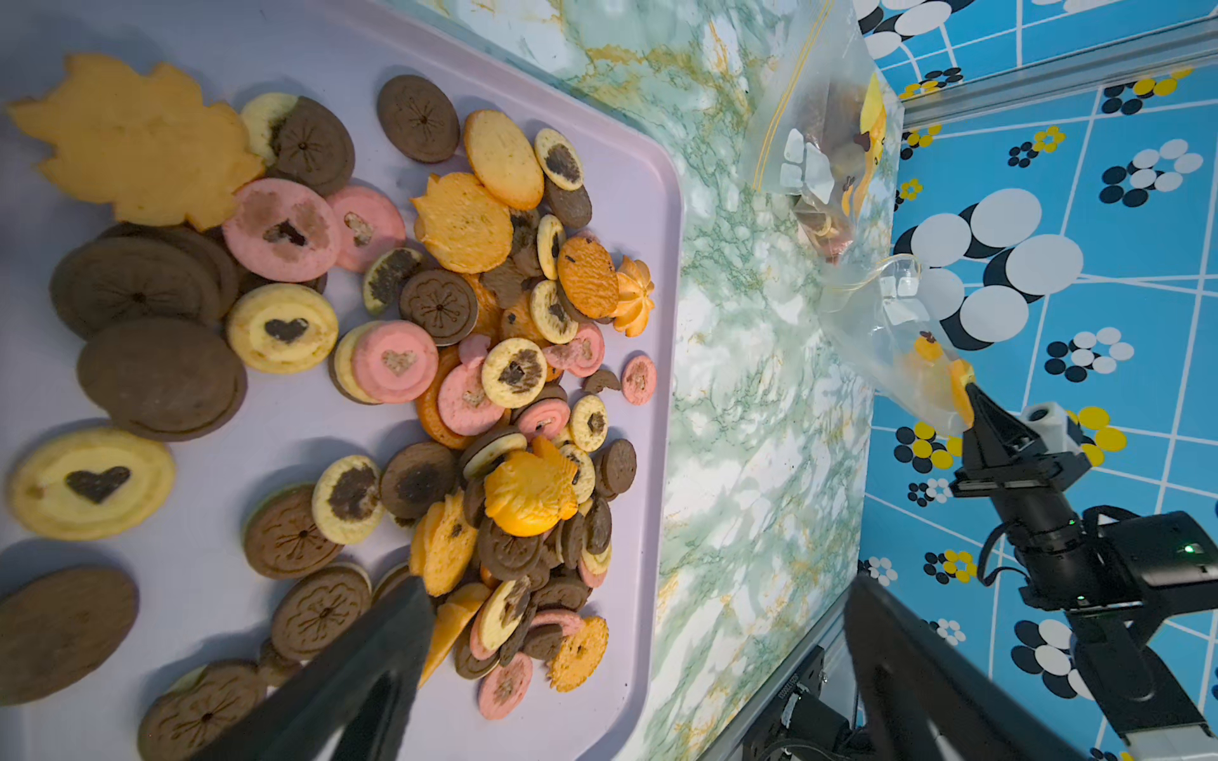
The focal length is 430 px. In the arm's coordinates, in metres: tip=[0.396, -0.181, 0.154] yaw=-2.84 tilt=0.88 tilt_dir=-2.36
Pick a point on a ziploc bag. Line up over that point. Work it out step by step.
Ziploc bag: pixel (814, 136)
Spot straight below the gripper: (412, 463)
Offset right in the picture ~ 0.344 m
Offset up in the picture ~ 0.206 m
Picture right, in the arm's axes = (cos(yaw), sin(yaw)) = (cos(-2.84), sin(-2.84)) = (-0.955, -0.297)
Picture up, in the arm's axes = (-sin(yaw), cos(yaw)) = (0.297, -0.955)
Move = offset right * picture right + offset up * picture up = 0.344 * (-0.955, -0.297) + 0.206 * (0.297, -0.955) = (-0.267, -0.299) m
Goal = tip + move = (0.396, -0.181) + (-0.267, -0.299) = (0.129, -0.480) m
Length of the move = sqrt((-0.267)**2 + (-0.299)**2) = 0.401 m
Lined up to begin with (within 0.02 m)? 0.401 >= 0.02, so no
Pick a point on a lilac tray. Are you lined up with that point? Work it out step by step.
Lilac tray: pixel (323, 51)
Spot straight below the gripper: (412, 463)
Offset right in the picture ~ -0.020 m
Offset up in the picture ~ 0.151 m
Picture right, in the arm's axes = (cos(yaw), sin(yaw)) = (cos(-2.84), sin(-2.84)) = (-0.955, -0.297)
Picture up, in the arm's axes = (-sin(yaw), cos(yaw)) = (0.297, -0.955)
Move = offset right * picture right + offset up * picture up = -0.020 * (-0.955, -0.297) + 0.151 * (0.297, -0.955) = (0.064, -0.138) m
Goal = tip + move = (0.396, -0.181) + (0.064, -0.138) = (0.460, -0.319) m
Length of the move = sqrt(0.064**2 + (-0.138)**2) = 0.152 m
Lined up (within 0.02 m)? 0.152 >= 0.02, so no
